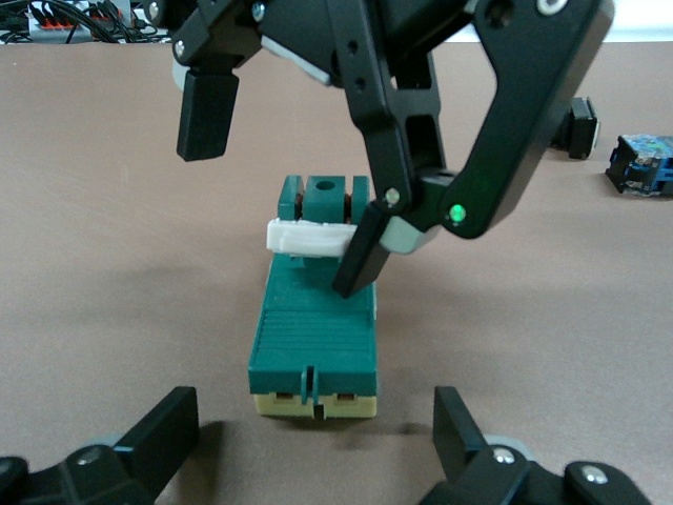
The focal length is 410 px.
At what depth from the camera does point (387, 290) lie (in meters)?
0.20

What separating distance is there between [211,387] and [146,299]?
0.07 metres

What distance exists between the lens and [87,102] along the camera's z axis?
42.7 cm

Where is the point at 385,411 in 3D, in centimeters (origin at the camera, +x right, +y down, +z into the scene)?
(1.7, 5.8, 15.3)

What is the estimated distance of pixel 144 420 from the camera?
12.6 centimetres

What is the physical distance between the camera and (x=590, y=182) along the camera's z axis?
294 millimetres

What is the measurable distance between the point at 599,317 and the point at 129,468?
0.20 meters

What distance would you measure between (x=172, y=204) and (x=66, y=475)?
0.20m

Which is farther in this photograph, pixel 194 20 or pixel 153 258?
pixel 153 258

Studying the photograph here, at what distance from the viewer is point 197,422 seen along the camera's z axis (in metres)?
0.15

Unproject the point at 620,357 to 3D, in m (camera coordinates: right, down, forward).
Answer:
(0.121, 0.043, 0.173)

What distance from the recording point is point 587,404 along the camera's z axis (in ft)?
0.51

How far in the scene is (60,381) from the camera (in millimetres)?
163

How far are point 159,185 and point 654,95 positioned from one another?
515mm

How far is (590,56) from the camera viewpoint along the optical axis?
0.306 ft

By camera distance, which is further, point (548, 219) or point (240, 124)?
point (240, 124)

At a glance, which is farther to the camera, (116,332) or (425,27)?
(116,332)
